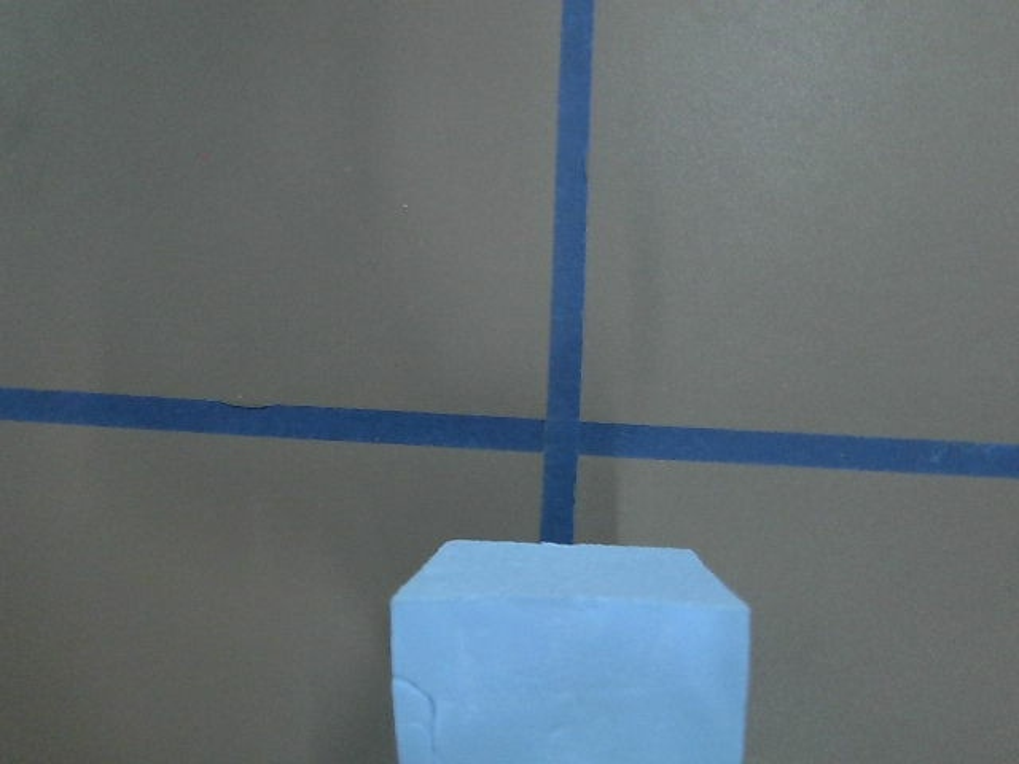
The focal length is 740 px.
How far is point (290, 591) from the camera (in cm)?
21.8
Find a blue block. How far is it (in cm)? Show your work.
Position in the image: (543, 653)
Opposite edges: (392, 652), (749, 652)
Size in the image = 749 - 392 = 357 px
Physical size ~ 6.0 cm
Depth = focal length * physical size / size in the image = 740 * 6.0 / 357 = 12.4 cm
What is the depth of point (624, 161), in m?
0.224
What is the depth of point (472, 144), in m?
0.226
